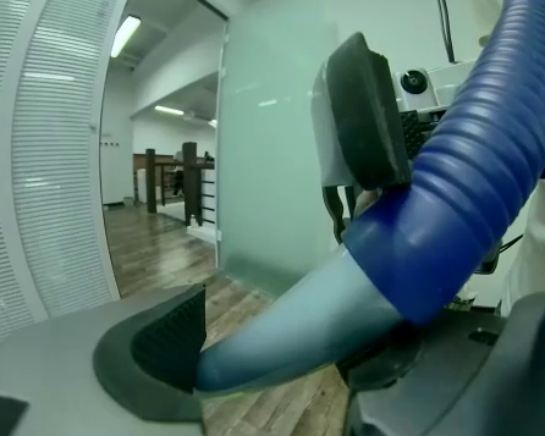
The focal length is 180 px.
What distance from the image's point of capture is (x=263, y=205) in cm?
137.2

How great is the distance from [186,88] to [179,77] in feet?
0.902

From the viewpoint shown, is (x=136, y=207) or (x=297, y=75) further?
(x=136, y=207)

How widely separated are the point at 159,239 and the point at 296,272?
195.1 centimetres

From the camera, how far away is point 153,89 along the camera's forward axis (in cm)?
256.9

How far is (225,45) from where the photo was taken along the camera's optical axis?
3.880 feet

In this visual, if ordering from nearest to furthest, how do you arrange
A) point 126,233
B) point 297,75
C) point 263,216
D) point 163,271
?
point 297,75 < point 263,216 < point 163,271 < point 126,233

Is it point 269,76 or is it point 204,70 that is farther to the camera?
point 204,70

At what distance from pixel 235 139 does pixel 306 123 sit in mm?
595

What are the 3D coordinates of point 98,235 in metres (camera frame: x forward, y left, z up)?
(0.780, 0.950, -0.124)

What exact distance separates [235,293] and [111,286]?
0.903m

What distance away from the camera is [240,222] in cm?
152.5

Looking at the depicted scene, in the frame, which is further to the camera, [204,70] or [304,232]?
[204,70]

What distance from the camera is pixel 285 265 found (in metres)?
1.386

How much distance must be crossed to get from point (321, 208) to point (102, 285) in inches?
56.52

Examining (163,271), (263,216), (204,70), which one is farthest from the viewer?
(204,70)

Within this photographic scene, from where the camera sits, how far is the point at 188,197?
2562mm

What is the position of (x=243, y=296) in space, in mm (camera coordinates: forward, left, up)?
(1446, 225, -637)

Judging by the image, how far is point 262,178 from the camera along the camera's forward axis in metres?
1.322

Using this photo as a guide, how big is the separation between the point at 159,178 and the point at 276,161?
3.633 metres

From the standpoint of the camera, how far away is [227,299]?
1.381 metres

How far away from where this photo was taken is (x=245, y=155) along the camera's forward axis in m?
1.353

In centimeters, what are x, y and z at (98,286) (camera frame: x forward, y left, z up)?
(81.3, 100.8, -44.1)
